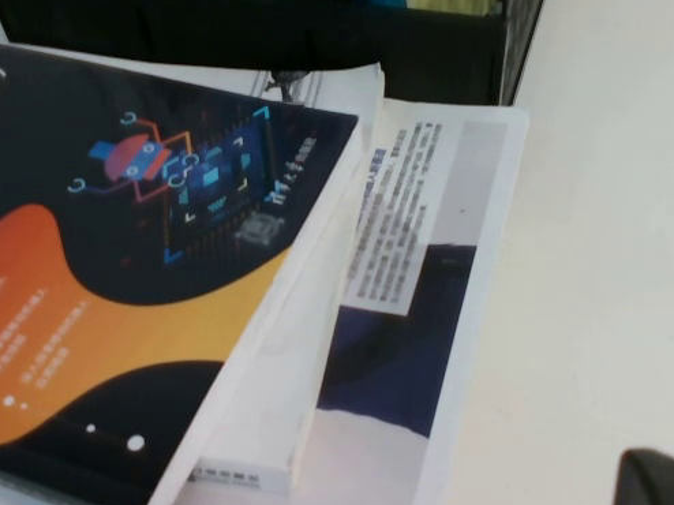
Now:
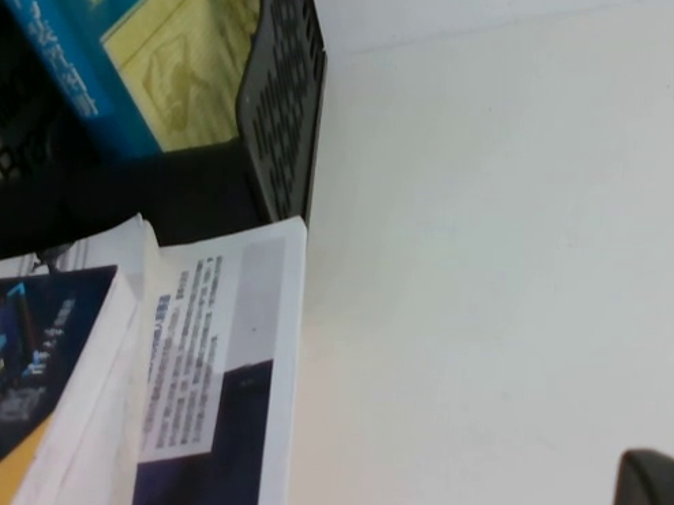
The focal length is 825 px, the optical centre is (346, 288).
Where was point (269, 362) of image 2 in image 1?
[472, 248]
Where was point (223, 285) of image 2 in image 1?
[438, 156]
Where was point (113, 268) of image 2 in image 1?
[355, 118]
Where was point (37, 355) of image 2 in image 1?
[278, 185]
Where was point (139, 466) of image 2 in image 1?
[341, 308]
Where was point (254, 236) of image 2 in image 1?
[477, 114]
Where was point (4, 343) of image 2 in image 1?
[248, 163]
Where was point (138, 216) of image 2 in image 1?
[377, 65]
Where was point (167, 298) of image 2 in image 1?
[382, 152]
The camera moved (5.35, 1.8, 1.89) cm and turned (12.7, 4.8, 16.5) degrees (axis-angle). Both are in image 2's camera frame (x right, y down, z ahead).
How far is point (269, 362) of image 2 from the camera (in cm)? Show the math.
Same point in image 1: (472, 248)
Lens distortion: small
Corrected for the turn = (472, 248) rotated by (-12.7, -4.8, -16.5) degrees = (413, 405)
Disparity in x = 413 - 269 = 144 px
Pixels from centre = 413 - 346 = 67 px
Depth = (focal length * move right - pixels from centre * move ahead) / disparity = (825 * 5.35 - 67 * 1.89) / 144 = (4413.75 - 126.63) / 144 = 4287.12 / 144 = 29.8 cm
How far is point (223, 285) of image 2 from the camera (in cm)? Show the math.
Same point in image 1: (438, 156)
Lens distortion: small
Corrected for the turn = (438, 156) rotated by (-12.7, -4.8, -16.5) degrees = (354, 327)
Disparity in x = 354 - 223 = 131 px
Pixels from centre = 354 - 346 = 8 px
Depth = (focal length * move right - pixels from centre * move ahead) / disparity = (825 * 5.35 - 8 * 1.89) / 131 = (4413.75 - 15.12) / 131 = 4398.63 / 131 = 33.6 cm
